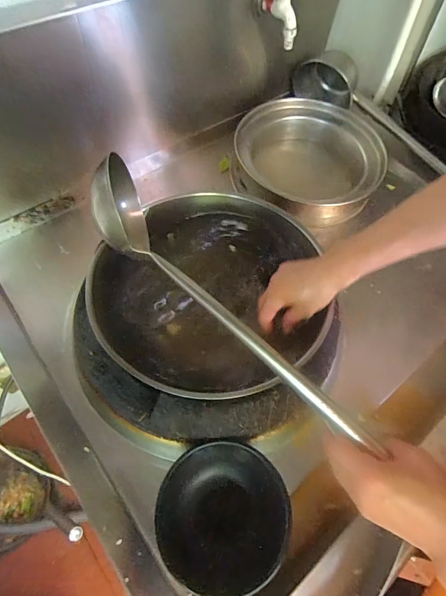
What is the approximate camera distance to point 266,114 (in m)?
0.763

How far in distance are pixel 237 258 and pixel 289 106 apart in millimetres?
426

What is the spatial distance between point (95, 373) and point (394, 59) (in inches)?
35.11

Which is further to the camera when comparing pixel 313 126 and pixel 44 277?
pixel 313 126

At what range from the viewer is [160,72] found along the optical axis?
0.696 meters

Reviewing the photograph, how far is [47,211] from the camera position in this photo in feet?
2.048

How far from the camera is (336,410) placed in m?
0.333

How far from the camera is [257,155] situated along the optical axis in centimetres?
83.0

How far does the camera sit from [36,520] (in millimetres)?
1026

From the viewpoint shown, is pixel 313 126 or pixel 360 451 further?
pixel 313 126

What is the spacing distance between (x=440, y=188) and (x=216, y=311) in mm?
255

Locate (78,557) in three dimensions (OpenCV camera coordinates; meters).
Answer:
(-0.426, 0.761, 1.001)

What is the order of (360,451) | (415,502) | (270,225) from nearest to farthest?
1. (415,502)
2. (360,451)
3. (270,225)

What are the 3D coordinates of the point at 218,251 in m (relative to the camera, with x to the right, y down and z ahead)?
(-0.008, -0.077, 0.571)

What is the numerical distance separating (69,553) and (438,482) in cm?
112.1

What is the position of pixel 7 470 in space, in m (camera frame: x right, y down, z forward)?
(-0.690, 0.551, 1.089)

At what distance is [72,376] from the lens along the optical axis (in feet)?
1.750

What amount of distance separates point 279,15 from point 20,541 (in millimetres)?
1423

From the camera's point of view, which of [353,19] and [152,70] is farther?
[353,19]

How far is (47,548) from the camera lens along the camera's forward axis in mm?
989

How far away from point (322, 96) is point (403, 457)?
828mm

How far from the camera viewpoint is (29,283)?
666mm

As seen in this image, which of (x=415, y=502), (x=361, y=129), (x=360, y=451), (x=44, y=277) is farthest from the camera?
(x=361, y=129)
